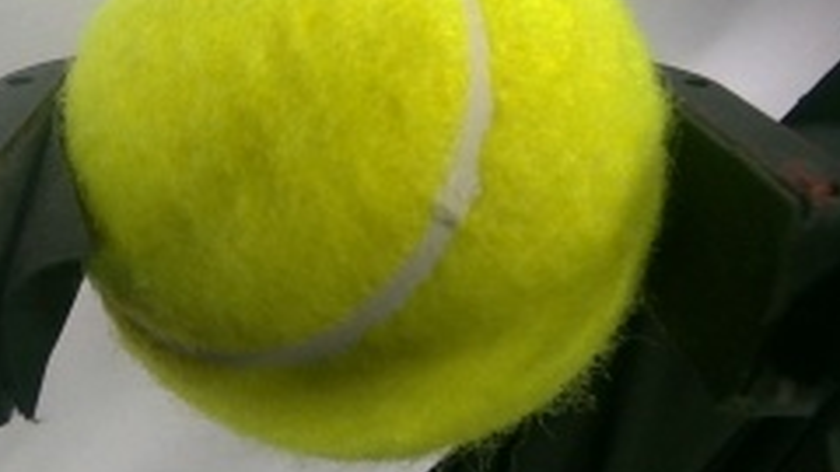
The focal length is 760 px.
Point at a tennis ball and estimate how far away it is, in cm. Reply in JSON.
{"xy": [362, 99], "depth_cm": 7.6}
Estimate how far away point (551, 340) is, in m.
0.083
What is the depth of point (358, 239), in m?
0.077
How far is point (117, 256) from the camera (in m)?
0.087
